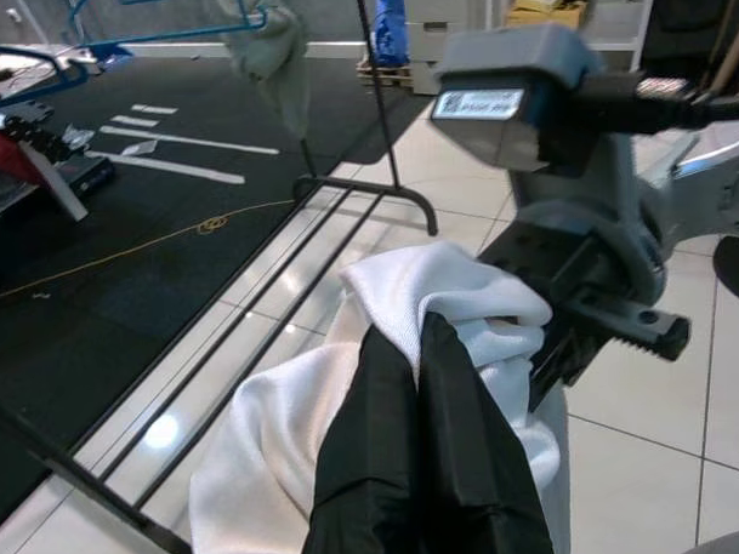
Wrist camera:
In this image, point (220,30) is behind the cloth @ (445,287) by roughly 78.8 cm.
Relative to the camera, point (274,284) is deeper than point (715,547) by 85.3 cm.
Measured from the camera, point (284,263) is 130.6 cm away.
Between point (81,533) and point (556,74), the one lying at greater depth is point (81,533).
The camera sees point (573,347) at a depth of 17.0 cm.
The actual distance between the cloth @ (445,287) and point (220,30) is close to 95.8 cm.
